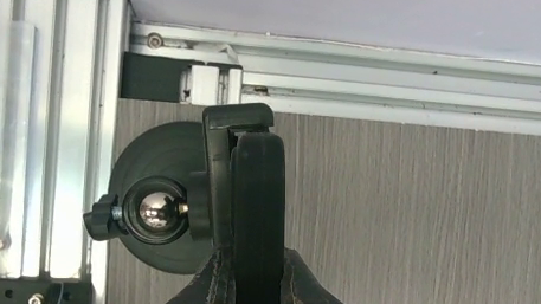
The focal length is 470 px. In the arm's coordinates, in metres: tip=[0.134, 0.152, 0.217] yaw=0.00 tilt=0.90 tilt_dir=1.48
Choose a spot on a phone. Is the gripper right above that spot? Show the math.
Phone: at (256, 192)
Spot straight below the gripper: (255, 261)
Gap right in the picture: about -0.004 m
Gap up in the picture: about 0.021 m
Picture right, in the arm's axes = (cos(yaw), sin(yaw)) = (cos(0.00), sin(0.00)) = (1.000, 0.000)
Picture up, in the arm's axes = (-sin(yaw), cos(yaw)) = (0.000, 1.000)
Move = gap right * picture right + gap up * picture up = -0.004 * (1.000, 0.000) + 0.021 * (0.000, 1.000) = (-0.004, 0.021) m
New position = tip + move = (0.134, 0.152) + (-0.004, 0.021) = (0.130, 0.173) m
Length of the move = sqrt((-0.004)^2 + 0.021^2) = 0.021 m
Lined up (within 0.02 m)? 0.021 >= 0.02, so no
